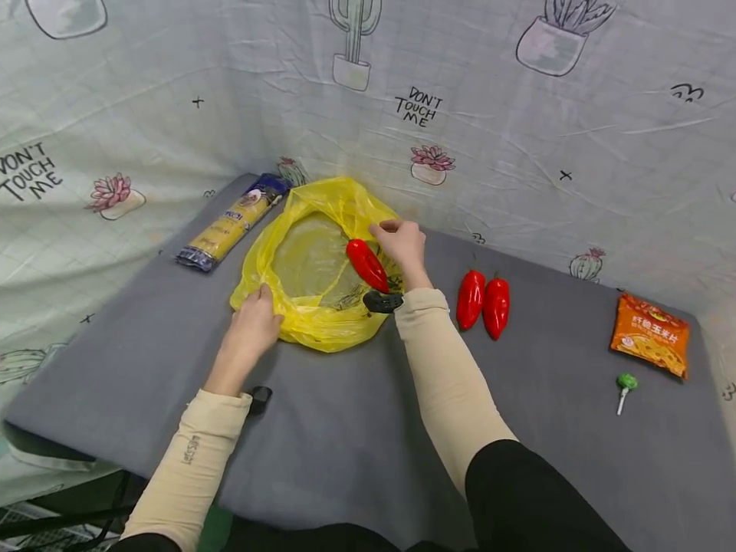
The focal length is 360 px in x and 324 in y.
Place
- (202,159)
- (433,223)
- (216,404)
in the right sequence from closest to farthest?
1. (216,404)
2. (202,159)
3. (433,223)

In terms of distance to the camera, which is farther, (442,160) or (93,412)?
(442,160)

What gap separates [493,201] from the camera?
2.196 feet

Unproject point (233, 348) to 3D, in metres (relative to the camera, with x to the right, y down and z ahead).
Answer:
(-0.162, 0.097, 0.437)

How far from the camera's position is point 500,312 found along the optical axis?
627 millimetres

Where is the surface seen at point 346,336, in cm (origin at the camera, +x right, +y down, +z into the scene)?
(-3.3, 10.3, 55.6)

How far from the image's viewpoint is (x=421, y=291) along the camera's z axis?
472 millimetres

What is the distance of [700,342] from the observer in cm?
67.4

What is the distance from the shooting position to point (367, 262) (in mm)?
658

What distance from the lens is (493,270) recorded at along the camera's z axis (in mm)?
713

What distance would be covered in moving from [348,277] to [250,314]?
0.738 ft

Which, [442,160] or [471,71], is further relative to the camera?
[442,160]

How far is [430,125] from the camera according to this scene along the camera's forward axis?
0.592 m

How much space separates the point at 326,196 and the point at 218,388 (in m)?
0.452

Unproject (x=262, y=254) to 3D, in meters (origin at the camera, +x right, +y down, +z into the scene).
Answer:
(-0.185, -0.042, 0.639)

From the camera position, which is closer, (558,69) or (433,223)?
(558,69)

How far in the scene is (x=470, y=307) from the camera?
63.0 centimetres

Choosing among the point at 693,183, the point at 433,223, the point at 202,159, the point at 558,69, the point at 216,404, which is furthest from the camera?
the point at 433,223

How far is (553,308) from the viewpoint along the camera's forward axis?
681 mm

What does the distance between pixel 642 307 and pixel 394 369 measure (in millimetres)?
515

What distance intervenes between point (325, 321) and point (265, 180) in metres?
0.361

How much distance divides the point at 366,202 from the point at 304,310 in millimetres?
253

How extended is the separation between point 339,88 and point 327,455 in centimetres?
60.8
